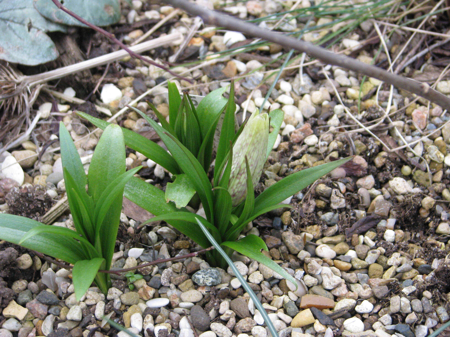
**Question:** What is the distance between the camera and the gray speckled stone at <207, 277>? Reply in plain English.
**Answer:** The distance from the camera to the gray speckled stone at <207, 277> is 29.5 cm.

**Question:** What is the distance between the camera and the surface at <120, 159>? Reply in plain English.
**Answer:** The distance from the camera to the surface at <120, 159> is 27.8 cm.

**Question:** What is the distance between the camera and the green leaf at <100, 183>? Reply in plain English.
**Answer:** The distance from the camera to the green leaf at <100, 183> is 27.8 cm.

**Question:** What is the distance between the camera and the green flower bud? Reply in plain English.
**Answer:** The distance from the camera to the green flower bud is 27.7 cm.

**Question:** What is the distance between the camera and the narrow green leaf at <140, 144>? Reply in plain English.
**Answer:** The distance from the camera to the narrow green leaf at <140, 144> is 30.5 cm.

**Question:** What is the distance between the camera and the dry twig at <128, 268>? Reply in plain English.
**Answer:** The distance from the camera to the dry twig at <128, 268> is 28.1 cm.

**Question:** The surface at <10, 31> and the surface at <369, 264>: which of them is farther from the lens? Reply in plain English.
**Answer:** Between the surface at <10, 31> and the surface at <369, 264>, the one lying at greater depth is the surface at <10, 31>.

